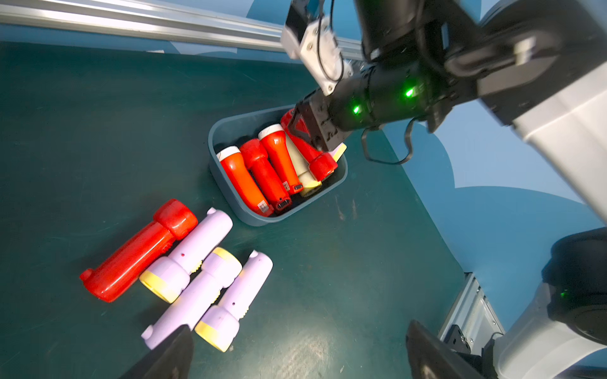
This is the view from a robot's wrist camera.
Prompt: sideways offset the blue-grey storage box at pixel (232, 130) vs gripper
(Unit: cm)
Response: 11.1 left

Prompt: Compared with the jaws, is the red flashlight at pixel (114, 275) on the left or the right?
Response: left

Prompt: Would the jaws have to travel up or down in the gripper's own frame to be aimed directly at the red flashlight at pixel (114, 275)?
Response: down

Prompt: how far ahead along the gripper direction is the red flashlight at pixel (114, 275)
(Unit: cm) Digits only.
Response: 10.3

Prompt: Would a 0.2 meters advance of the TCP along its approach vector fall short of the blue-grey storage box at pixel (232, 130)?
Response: yep

